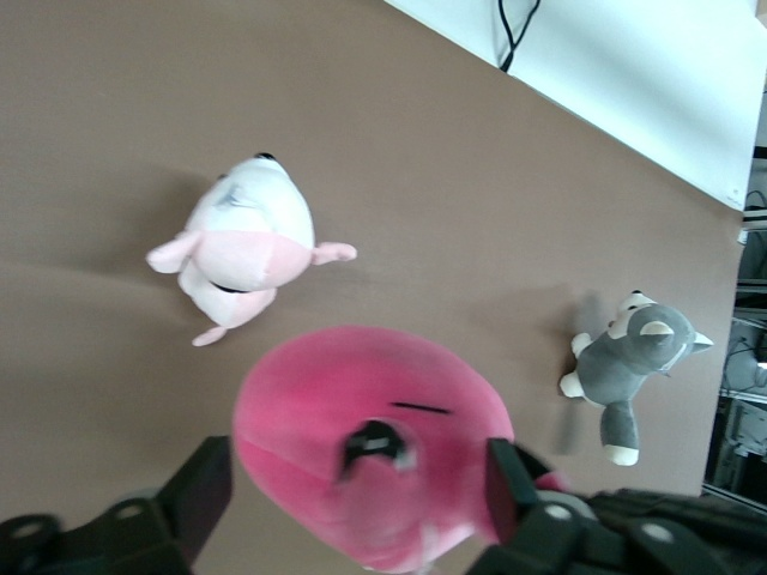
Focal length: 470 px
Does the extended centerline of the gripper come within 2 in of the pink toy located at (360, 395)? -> yep
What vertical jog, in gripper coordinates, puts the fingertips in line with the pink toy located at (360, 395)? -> In the gripper's own frame, the vertical correction needed to align with the pink toy located at (360, 395) is 0.023 m up.
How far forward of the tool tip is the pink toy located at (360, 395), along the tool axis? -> The approach-axis offset between the TCP and the pink toy located at (360, 395) is 0.010 m.
